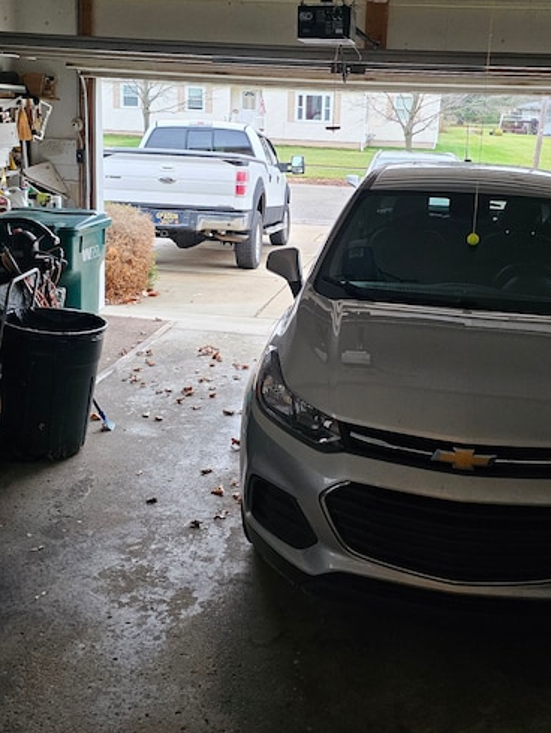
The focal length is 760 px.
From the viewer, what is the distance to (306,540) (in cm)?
283

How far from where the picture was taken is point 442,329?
3.15 meters

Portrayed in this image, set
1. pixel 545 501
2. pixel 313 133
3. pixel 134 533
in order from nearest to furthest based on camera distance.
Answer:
pixel 545 501 → pixel 134 533 → pixel 313 133

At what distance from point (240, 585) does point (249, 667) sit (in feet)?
1.76

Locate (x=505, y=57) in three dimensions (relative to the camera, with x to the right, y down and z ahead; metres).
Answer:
(1.94, -2.60, 6.00)

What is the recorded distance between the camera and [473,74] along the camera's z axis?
21.4ft

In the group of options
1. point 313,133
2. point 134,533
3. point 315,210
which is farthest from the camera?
point 313,133

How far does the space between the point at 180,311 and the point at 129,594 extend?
5.18 m

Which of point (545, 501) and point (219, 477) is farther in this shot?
point (219, 477)

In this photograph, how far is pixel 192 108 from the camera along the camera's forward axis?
25165 mm

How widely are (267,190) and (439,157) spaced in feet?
19.8

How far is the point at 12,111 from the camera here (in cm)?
725

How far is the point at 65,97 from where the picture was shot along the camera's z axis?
7969 mm

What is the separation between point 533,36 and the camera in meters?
6.75

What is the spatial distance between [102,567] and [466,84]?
564 cm

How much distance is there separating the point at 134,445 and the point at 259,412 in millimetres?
2063

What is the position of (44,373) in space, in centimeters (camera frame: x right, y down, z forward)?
(-130, 2, 444)

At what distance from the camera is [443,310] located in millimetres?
3338

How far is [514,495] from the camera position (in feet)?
8.40

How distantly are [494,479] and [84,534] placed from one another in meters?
2.16

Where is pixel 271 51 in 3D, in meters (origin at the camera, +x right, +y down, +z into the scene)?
(-0.04, -2.83, 6.52)

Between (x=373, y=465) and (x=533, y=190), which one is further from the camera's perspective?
(x=533, y=190)
